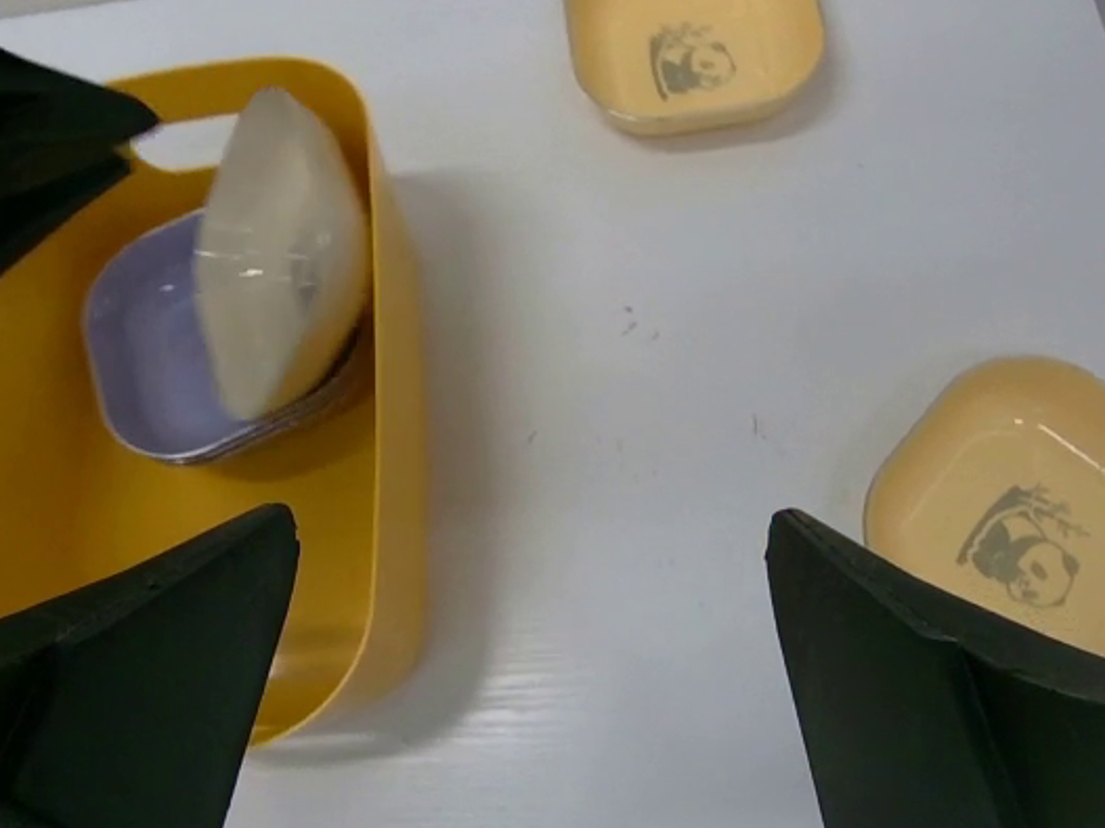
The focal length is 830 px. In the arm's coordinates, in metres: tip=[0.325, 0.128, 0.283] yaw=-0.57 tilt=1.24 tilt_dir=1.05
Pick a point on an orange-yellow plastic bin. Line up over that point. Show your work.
Orange-yellow plastic bin: at (22, 506)
Going straight down, the gripper lands at: (634, 659)
Error right in the picture ≈ -0.289 m
Error up in the picture ≈ 0.069 m
Picture right, in the arm's axes = (cos(yaw), sin(yaw)) = (cos(-0.57), sin(-0.57)) = (0.842, -0.540)
Picture up, in the arm's axes = (-sin(yaw), cos(yaw)) = (0.540, 0.842)
Move = error right × picture right + error up × picture up = -0.289 × (0.842, -0.540) + 0.069 × (0.540, 0.842) = (-0.206, 0.214) m
Goal = tip + move = (0.325, 0.128) + (-0.206, 0.214) = (0.119, 0.342) m
Distance to move = √((-0.206)² + 0.214²) = 0.297 m
Lined up before the move (within 0.02 m)? 0.297 ≥ 0.02, so no
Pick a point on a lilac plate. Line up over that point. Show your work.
Lilac plate: at (160, 405)
Going straight down, the gripper lands at: (634, 659)
Error right in the picture ≈ -0.246 m
Error up in the picture ≈ 0.131 m
Picture right, in the arm's axes = (cos(yaw), sin(yaw)) = (cos(-0.57), sin(-0.57)) = (0.842, -0.540)
Picture up, in the arm's axes = (-sin(yaw), cos(yaw)) = (0.540, 0.842)
Move = error right × picture right + error up × picture up = -0.246 × (0.842, -0.540) + 0.131 × (0.540, 0.842) = (-0.136, 0.243) m
Goal = tip + move = (0.325, 0.128) + (-0.136, 0.243) = (0.189, 0.371) m
Distance to move = √((-0.136)² + 0.243²) = 0.278 m
Lined up before the move (within 0.02 m)? 0.278 ≥ 0.02, so no
